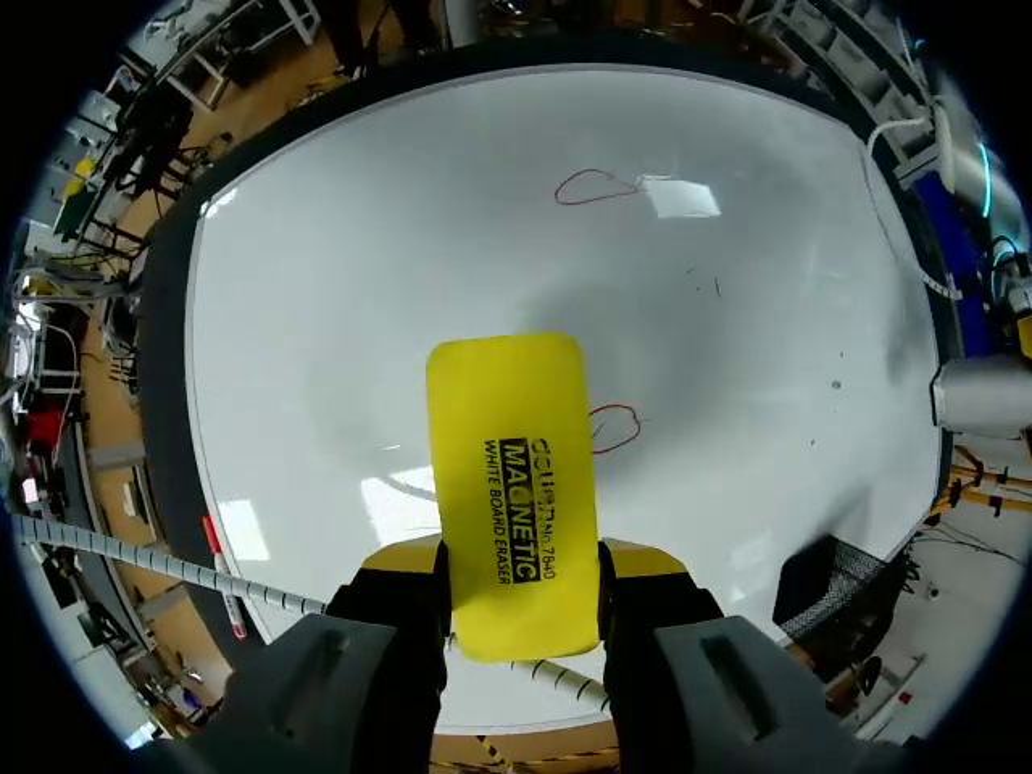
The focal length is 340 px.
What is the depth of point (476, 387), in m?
0.099
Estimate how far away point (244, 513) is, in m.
0.199
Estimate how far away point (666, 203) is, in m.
0.197
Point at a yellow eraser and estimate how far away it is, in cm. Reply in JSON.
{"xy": [507, 395], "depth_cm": 9.9}
